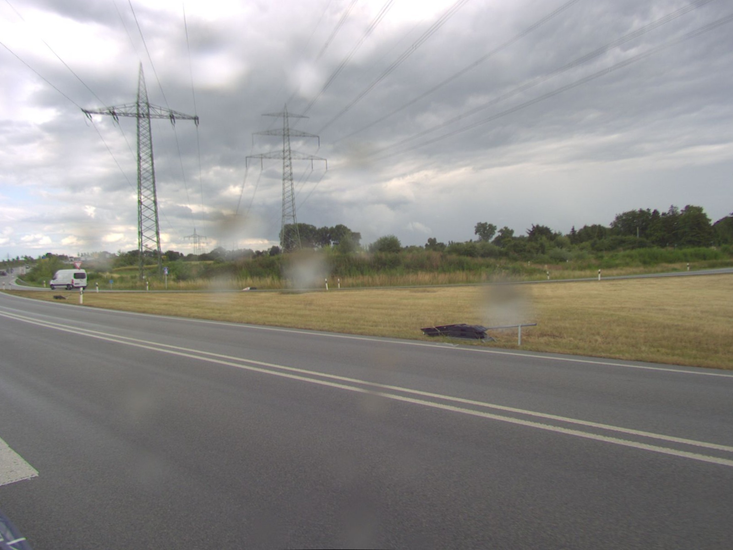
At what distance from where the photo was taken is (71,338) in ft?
39.1

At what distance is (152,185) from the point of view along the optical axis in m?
68.0

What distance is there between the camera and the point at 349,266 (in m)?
59.6

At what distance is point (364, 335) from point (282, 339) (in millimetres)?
2188

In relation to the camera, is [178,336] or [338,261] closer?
[178,336]

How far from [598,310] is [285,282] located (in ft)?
143

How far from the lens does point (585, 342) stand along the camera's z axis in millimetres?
10807

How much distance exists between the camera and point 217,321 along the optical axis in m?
16.6

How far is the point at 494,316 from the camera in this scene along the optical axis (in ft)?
53.8

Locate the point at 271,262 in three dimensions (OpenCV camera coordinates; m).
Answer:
(-12.58, -1.54, 60.06)

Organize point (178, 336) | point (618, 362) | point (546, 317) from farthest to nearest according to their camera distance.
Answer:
point (546, 317) > point (178, 336) > point (618, 362)

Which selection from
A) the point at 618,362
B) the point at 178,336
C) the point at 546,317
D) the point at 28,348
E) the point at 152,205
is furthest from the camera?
the point at 152,205

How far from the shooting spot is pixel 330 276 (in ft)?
190

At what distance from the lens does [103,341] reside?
445 inches

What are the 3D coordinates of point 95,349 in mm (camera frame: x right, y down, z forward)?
(-6022, 1609, 9857)

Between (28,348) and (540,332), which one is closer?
(28,348)

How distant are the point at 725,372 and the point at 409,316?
11.0m

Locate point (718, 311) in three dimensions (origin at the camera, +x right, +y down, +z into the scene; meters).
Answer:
(12.07, 1.24, 16.42)

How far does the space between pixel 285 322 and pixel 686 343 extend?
11662mm

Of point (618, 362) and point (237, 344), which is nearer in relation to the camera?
point (618, 362)

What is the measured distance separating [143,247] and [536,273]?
188 ft

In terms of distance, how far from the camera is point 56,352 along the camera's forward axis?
9400 millimetres

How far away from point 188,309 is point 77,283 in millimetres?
41551
